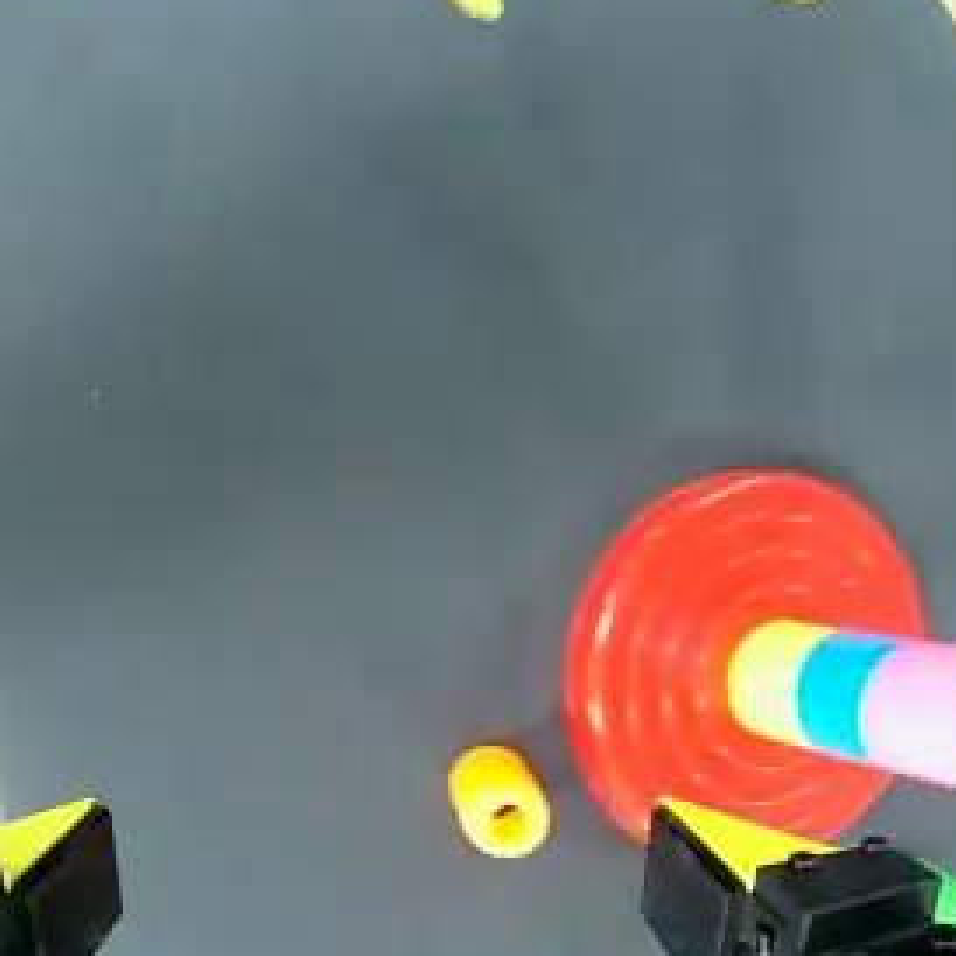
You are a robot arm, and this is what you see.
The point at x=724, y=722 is 2.3 cm above the tabletop.
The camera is 29.3 cm above the tabletop.
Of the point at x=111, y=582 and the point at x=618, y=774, the point at x=111, y=582 is lower.
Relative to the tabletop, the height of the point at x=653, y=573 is 2.0 cm.
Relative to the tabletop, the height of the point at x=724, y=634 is 2.2 cm.
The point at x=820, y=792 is 2.2 cm above the tabletop.
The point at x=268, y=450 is 0.0 cm above the tabletop.
